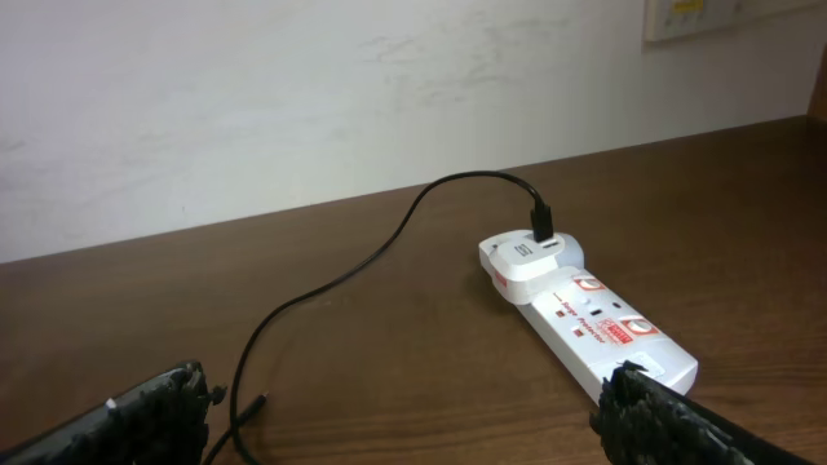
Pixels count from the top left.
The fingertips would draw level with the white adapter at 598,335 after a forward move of 16 centimetres.
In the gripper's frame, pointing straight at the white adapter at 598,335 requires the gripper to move down.
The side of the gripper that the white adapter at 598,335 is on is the right.
